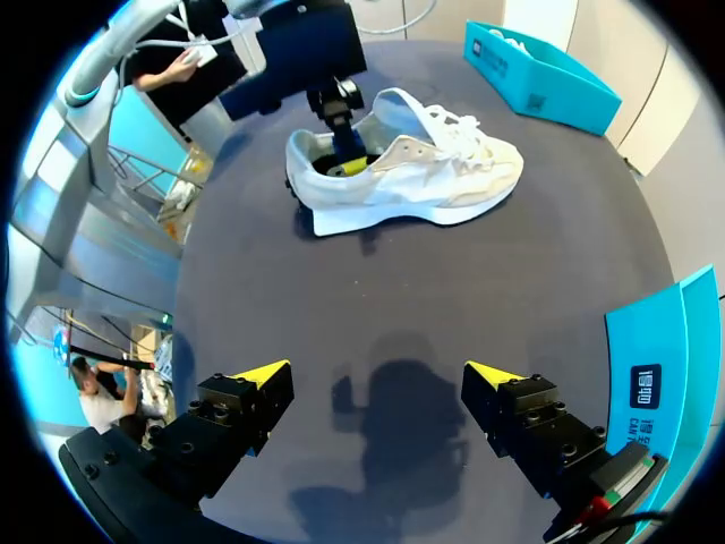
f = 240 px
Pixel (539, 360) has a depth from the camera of 21.4cm.
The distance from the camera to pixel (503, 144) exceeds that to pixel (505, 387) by 16.4cm.
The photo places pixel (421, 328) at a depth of 24.2cm.
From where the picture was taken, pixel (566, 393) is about 19.5cm away.
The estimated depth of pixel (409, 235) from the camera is 27.6cm.
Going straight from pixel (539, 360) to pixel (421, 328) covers 14.6cm.
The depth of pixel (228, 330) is 26.3cm.
